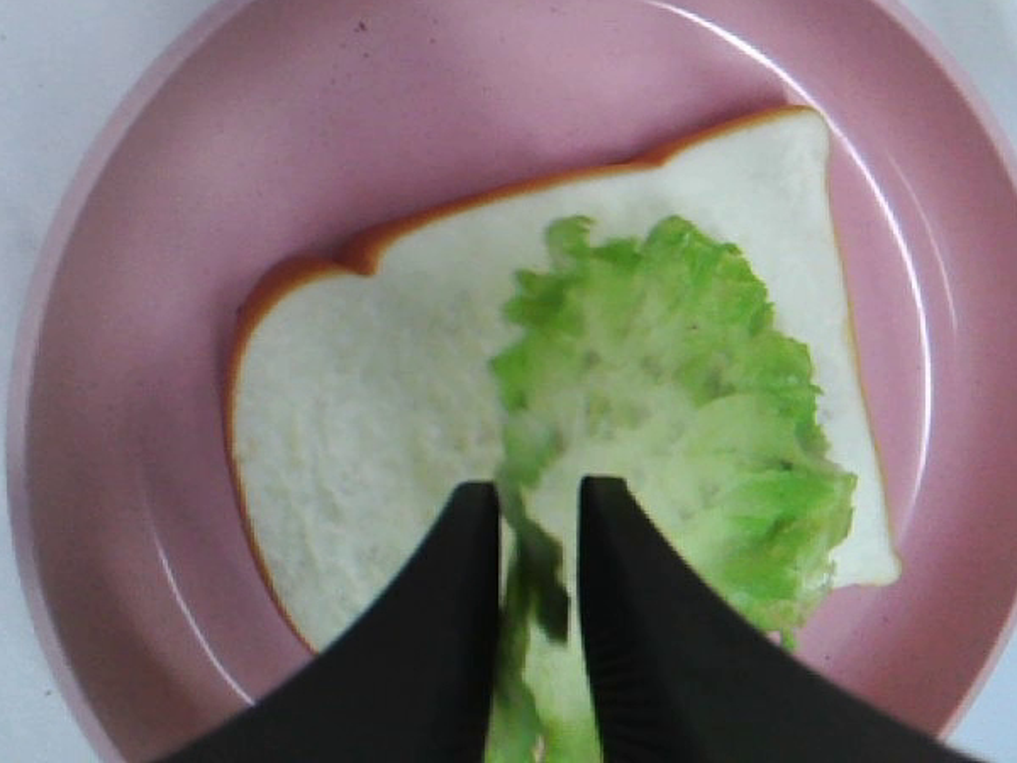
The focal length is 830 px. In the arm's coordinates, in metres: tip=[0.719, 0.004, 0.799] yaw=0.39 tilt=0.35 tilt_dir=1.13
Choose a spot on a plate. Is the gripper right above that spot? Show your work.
Plate: at (146, 289)
Going straight down, the gripper lands at: (475, 462)
Error right in the image ≈ -0.059 m
Error up in the image ≈ 0.031 m
Image right, in the arm's axes = (cos(yaw), sin(yaw)) = (cos(0.39), sin(0.39)) = (0.925, 0.380)
Image up, in the arm's axes = (-sin(yaw), cos(yaw)) = (-0.380, 0.925)
Move = error right × image right + error up × image up = -0.059 × (0.925, 0.380) + 0.031 × (-0.380, 0.925) = (-0.066, 0.006) m
New position = tip + move = (0.719, 0.004) + (-0.066, 0.006) = (0.653, 0.010) m
Length of the move = √((-0.066)² + 0.006²) = 0.066 m
Lined up (within 0.02 m)? 0.066 ≥ 0.02, so no
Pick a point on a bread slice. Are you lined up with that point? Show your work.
Bread slice: at (366, 407)
Going straight down, the gripper lands at: (475, 462)
Error right in the image ≈ -0.021 m
Error up in the image ≈ 0.011 m
Image right, in the arm's axes = (cos(yaw), sin(yaw)) = (cos(0.39), sin(0.39)) = (0.925, 0.380)
Image up, in the arm's axes = (-sin(yaw), cos(yaw)) = (-0.380, 0.925)
Move = error right × image right + error up × image up = -0.021 × (0.925, 0.380) + 0.011 × (-0.380, 0.925) = (-0.024, 0.002) m
New position = tip + move = (0.719, 0.004) + (-0.024, 0.002) = (0.695, 0.006) m
Length of the move = √((-0.024)² + 0.002²) = 0.024 m
Lined up (within 0.02 m)? 0.024 ≥ 0.02, so no
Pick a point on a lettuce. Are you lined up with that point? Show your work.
Lettuce: at (672, 390)
Going straight down, the gripper lands at: (475, 462)
Error right in the image ≈ 0.038 m
Error up in the image ≈ 0.013 m
Image right, in the arm's axes = (cos(yaw), sin(yaw)) = (cos(0.39), sin(0.39)) = (0.925, 0.380)
Image up, in the arm's axes = (-sin(yaw), cos(yaw)) = (-0.380, 0.925)
Move = error right × image right + error up × image up = 0.038 × (0.925, 0.380) + 0.013 × (-0.380, 0.925) = (0.030, 0.026) m
New position = tip + move = (0.719, 0.004) + (0.030, 0.026) = (0.749, 0.030) m
Length of the move = √(0.030² + 0.026²) = 0.040 m
Lined up (within 0.02 m)? 0.040 ≥ 0.02, so no
